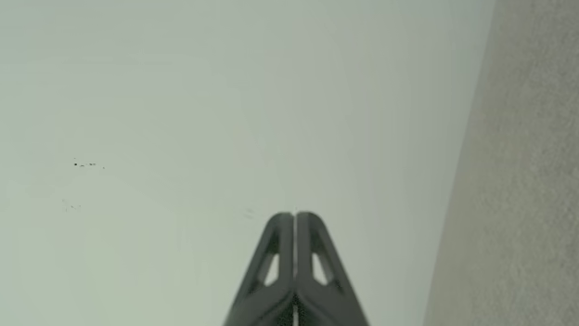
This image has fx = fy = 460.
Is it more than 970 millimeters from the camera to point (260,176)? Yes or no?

no

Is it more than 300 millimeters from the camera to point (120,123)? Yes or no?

yes

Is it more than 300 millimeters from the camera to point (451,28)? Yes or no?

yes

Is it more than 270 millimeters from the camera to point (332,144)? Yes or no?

yes

